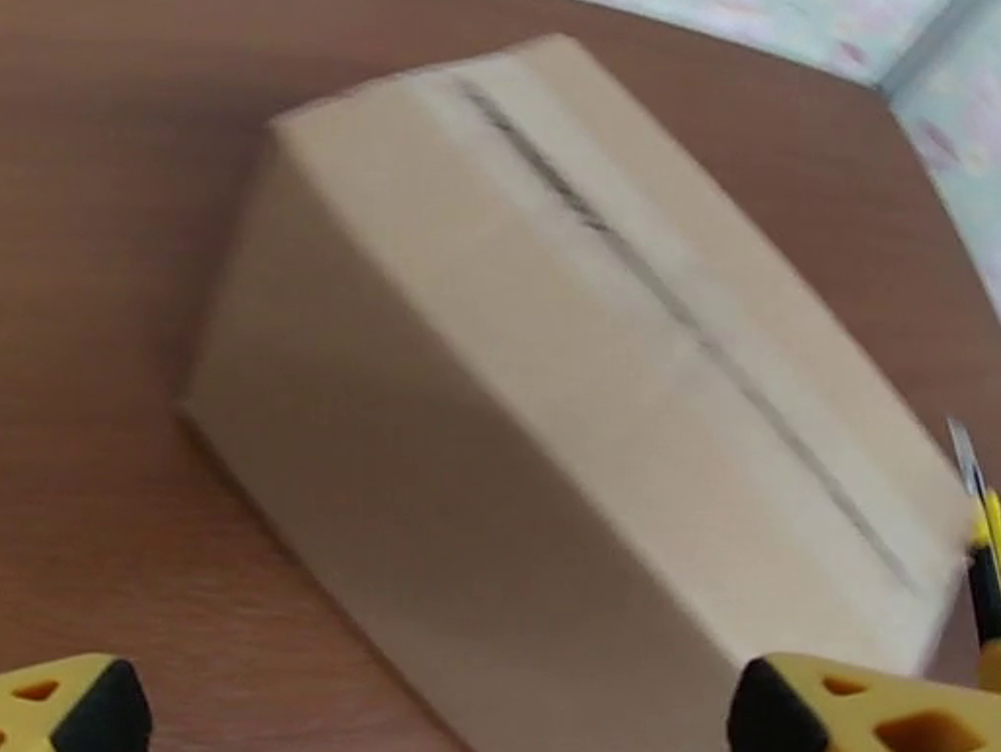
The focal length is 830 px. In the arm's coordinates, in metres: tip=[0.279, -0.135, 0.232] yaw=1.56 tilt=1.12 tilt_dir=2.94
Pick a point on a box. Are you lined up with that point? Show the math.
Box: pixel (517, 382)
Where the gripper would land, going straight down: (226, 738)
Offset right in the image: about 0.039 m
Offset up in the image: about 0.079 m
Image right, in the arm's axes = (cos(yaw), sin(yaw)) = (cos(1.56), sin(1.56)) = (0.011, 1.000)
Image up, in the arm's axes = (-sin(yaw), cos(yaw)) = (-1.000, 0.011)
Move = offset right * image right + offset up * image up = 0.039 * (0.011, 1.000) + 0.079 * (-1.000, 0.011) = (-0.079, 0.040) m
New position = tip + move = (0.279, -0.135) + (-0.079, 0.040) = (0.200, -0.095) m
Distance to move = sqrt((-0.079)^2 + 0.040^2) = 0.089 m
Lined up (within 0.02 m)? 0.089 >= 0.02, so no
